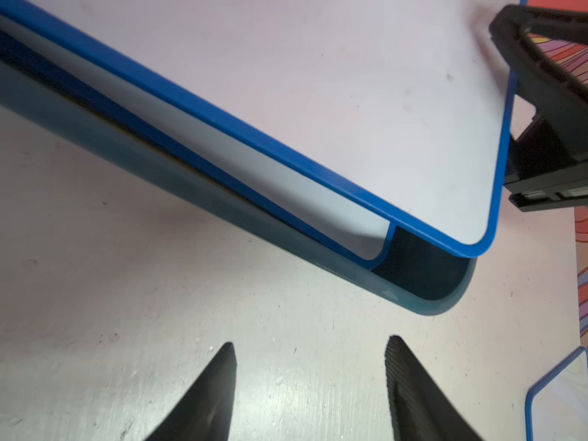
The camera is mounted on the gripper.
Q: How distant is point (126, 76) from point (17, 268)? In centimetres, please. Leave out the unit.
A: 9.5
Q: How distant is point (459, 330) from point (65, 159)? In centimetres, please. Leave out the unit.
A: 35.2
Q: How distant is point (202, 342) from point (420, 210)? In centimetres, please. Leave out the unit.
A: 12.9
